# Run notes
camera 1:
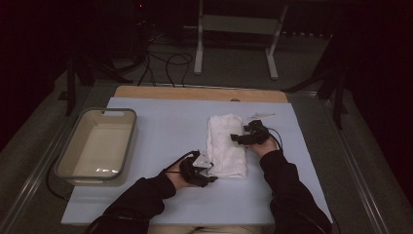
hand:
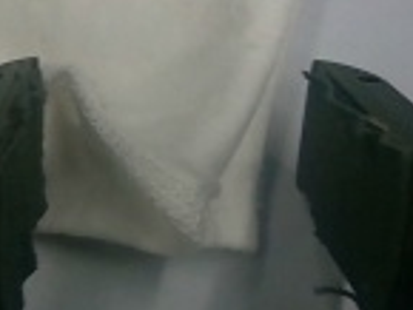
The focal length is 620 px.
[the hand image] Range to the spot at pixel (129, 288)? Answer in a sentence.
The distance between the lens and the spot at pixel (129, 288) is 10.2 cm.

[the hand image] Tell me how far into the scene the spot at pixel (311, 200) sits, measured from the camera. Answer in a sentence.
The spot at pixel (311, 200) is at a depth of 10.2 cm.

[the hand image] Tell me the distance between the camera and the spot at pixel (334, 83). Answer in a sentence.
The spot at pixel (334, 83) has a depth from the camera of 9.0 cm.

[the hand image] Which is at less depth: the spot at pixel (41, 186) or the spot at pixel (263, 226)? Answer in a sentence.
Comparing the spot at pixel (41, 186) and the spot at pixel (263, 226), the smaller distance from the camera belongs to the spot at pixel (41, 186).

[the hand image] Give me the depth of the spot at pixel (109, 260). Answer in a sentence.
Relative to the camera, the spot at pixel (109, 260) sits at a depth of 10.3 cm.

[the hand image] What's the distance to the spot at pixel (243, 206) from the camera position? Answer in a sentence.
Relative to the camera, the spot at pixel (243, 206) sits at a depth of 9.9 cm.

